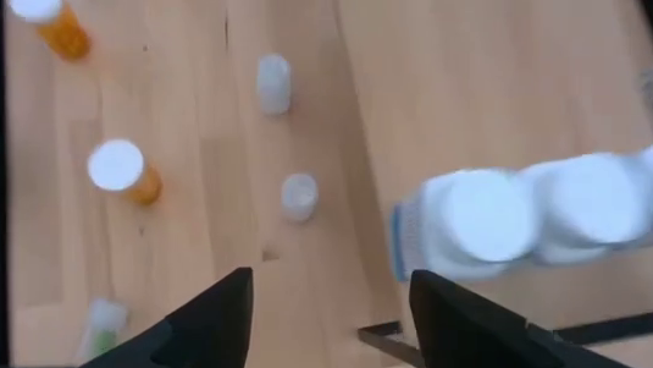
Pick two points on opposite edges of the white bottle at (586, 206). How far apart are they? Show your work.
True span ≈ 4.5 cm
Edge pixels: (579, 157), (595, 258)
Apparent span = √((595 - 579)² + (258 - 157)²) = 102 px
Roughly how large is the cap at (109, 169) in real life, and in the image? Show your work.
True span ≈ 4.4 cm
Edge pixels: (93, 180), (139, 150)
Apparent span = √((139 - 93)² + (180 - 150)²) = 55 px
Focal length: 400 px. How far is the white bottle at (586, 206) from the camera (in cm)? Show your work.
Distance = focal length · true span / apparent span = 400 · 4.5 / 102 = 17.6 cm
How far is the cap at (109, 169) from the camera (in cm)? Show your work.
Distance = focal length · true span / apparent span = 400 · 4.4 / 55 = 32.0 cm
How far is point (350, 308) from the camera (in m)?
0.38
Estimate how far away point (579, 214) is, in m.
0.16
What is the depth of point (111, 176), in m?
0.32
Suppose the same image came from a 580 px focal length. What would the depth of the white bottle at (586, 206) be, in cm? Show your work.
Distance = focal length · true span / apparent span = 580 · 4.5 / 102 = 25.6 cm
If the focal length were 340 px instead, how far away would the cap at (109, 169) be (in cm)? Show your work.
Distance = focal length · true span / apparent span = 340 · 4.4 / 55 = 27.2 cm
